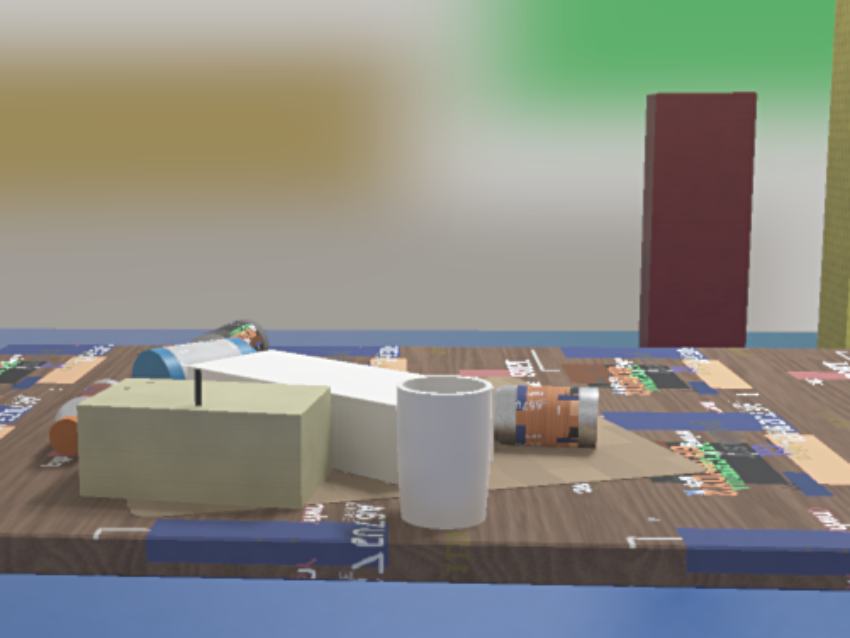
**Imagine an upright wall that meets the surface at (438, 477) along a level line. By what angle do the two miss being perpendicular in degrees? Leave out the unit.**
87

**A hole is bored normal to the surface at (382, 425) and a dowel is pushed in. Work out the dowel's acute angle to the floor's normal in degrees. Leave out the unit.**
90

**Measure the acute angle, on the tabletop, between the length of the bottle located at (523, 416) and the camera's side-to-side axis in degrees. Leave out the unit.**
6

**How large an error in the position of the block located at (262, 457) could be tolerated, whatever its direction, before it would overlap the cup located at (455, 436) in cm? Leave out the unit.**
6.7

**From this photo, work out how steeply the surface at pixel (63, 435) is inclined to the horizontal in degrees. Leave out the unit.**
90

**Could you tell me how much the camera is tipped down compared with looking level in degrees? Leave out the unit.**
9

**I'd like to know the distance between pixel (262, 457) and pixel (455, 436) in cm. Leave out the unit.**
14.3

